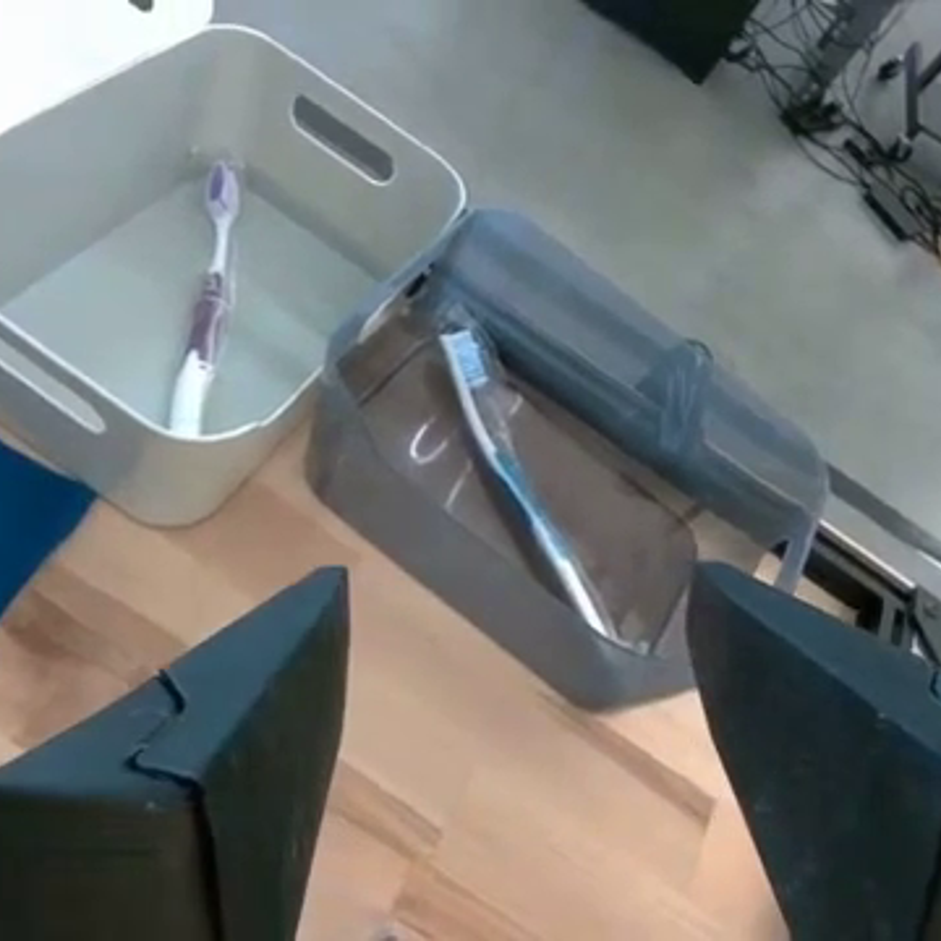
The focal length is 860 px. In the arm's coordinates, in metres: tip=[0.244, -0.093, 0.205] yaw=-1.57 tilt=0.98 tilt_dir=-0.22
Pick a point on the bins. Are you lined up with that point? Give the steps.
Bins: at (503, 592)
Going straight down, the gripper lands at: (286, 864)
Offset right in the image ≈ 0.066 m
Offset up in the image ≈ 0.094 m
Image right, in the arm's axes = (cos(yaw), sin(yaw)) = (cos(-1.57), sin(-1.57)) = (0.001, -1.000)
Image up, in the arm's axes = (-sin(yaw), cos(yaw)) = (1.000, 0.001)
Move = offset right * image right + offset up * image up = 0.066 * (0.001, -1.000) + 0.094 * (1.000, 0.001) = (0.094, -0.066) m
Target = tip + move = (0.244, -0.093) + (0.094, -0.066) = (0.338, -0.159) m
Length of the move = sqrt(0.094^2 + (-0.066)^2) = 0.115 m
Lined up (within 0.02 m)? 0.115 >= 0.02, so no
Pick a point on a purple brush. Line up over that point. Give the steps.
Purple brush: at (213, 294)
Going straight down, the gripper lands at: (286, 864)
Offset right in the image ≈ -0.063 m
Offset up in the image ≈ 0.230 m
Image right, in the arm's axes = (cos(yaw), sin(yaw)) = (cos(-1.57), sin(-1.57)) = (0.001, -1.000)
Image up, in the arm's axes = (-sin(yaw), cos(yaw)) = (1.000, 0.001)
Move = offset right * image right + offset up * image up = -0.063 * (0.001, -1.000) + 0.230 * (1.000, 0.001) = (0.230, 0.063) m
Target = tip + move = (0.244, -0.093) + (0.230, 0.063) = (0.474, -0.030) m
Length of the move = sqrt(0.230^2 + 0.063^2) = 0.238 m
Lined up before the move (within 0.02 m)? 0.238 >= 0.02, so no
